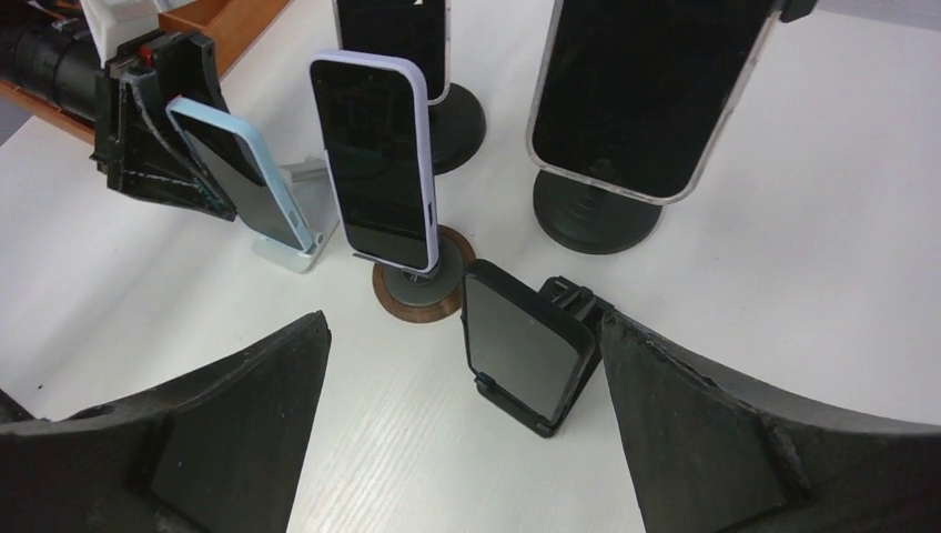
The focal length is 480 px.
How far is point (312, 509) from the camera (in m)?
0.357
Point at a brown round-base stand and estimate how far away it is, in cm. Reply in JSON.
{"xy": [455, 250], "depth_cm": 42.1}
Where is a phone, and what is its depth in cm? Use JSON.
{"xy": [371, 93], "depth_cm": 27.1}
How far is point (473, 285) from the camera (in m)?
0.247
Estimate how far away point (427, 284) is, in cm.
40.9
